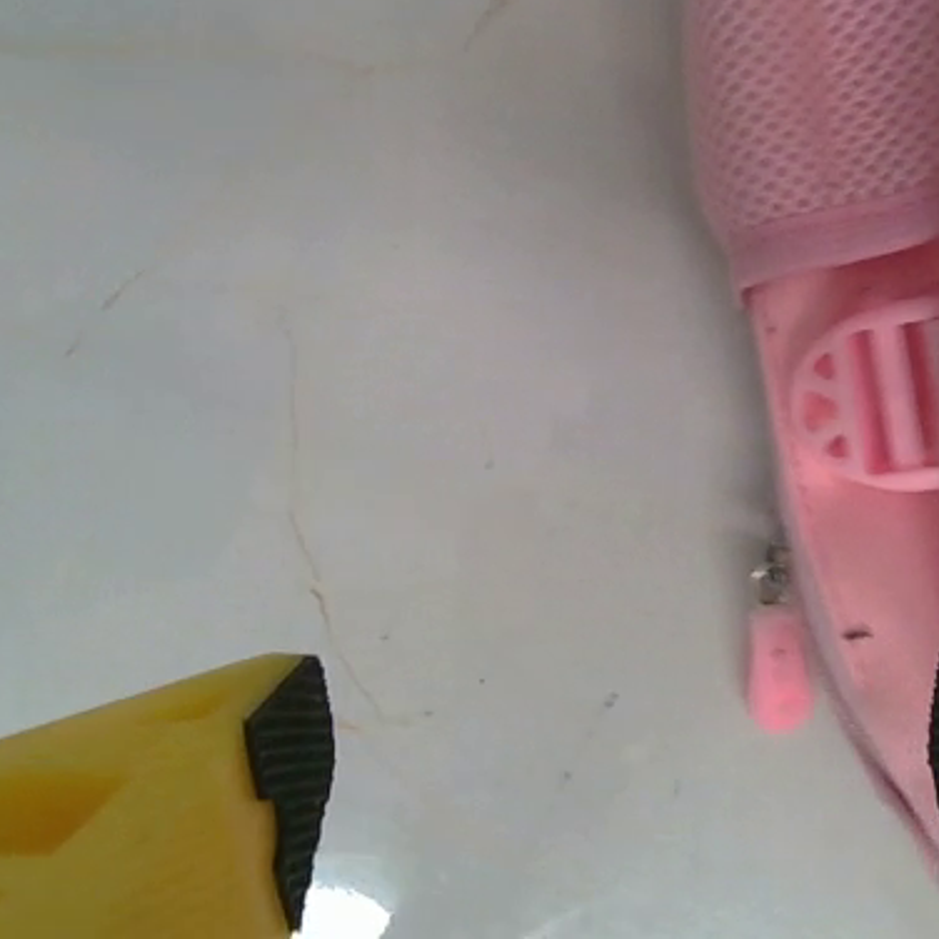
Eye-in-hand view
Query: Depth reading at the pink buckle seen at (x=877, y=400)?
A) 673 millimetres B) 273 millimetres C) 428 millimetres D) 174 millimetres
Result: D)
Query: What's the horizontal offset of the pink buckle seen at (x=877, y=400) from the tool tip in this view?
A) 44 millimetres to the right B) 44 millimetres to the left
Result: A)
